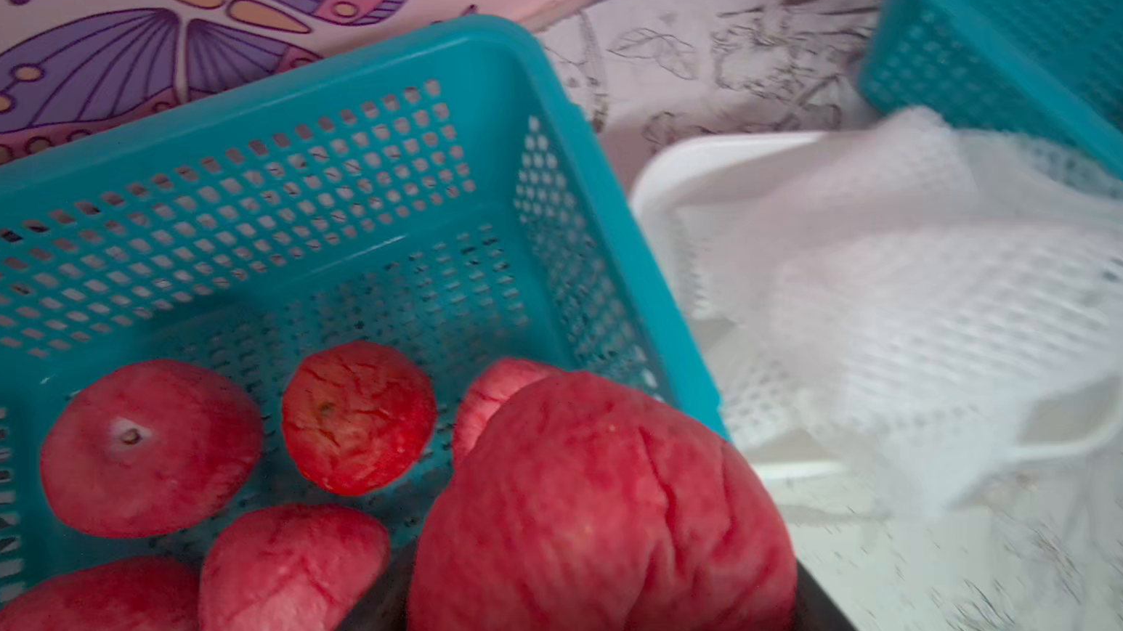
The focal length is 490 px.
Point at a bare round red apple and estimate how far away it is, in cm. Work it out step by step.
Position in the image: (152, 448)
Endpoints: (130, 365), (171, 531)
Span in the image = sqrt((171 - 130)^2 + (531 - 365)^2) = 171 px
Actual span: about 7.0 cm
Distance = focal length * actual span / span in the image = 490 * 7.0 / 171 = 20.1 cm
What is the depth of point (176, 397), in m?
0.211
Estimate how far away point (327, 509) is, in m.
0.217
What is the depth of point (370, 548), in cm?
21.6
